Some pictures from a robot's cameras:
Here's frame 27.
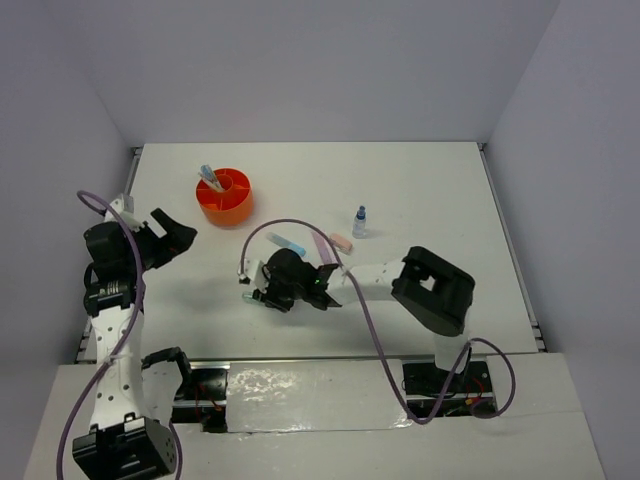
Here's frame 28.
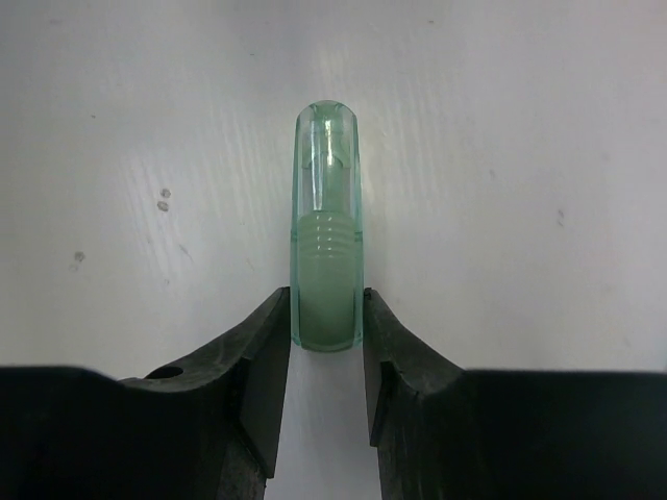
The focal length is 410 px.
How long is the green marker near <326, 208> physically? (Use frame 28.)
Estimated 8.9 centimeters.
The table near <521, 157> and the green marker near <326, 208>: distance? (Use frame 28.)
It comes to 8.4 centimeters.
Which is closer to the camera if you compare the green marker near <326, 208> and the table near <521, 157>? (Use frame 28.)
The green marker is closest.
